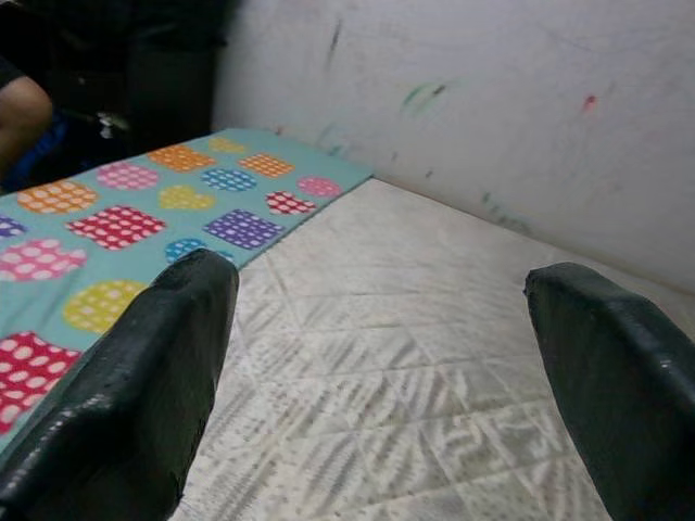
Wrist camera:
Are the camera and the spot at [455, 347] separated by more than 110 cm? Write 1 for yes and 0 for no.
0

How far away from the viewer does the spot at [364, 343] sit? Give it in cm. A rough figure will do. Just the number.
70

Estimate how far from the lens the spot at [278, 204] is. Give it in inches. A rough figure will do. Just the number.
40

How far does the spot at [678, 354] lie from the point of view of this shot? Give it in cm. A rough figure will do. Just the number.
6

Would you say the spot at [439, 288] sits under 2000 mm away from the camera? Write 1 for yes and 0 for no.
1

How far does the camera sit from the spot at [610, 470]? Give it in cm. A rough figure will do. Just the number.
7

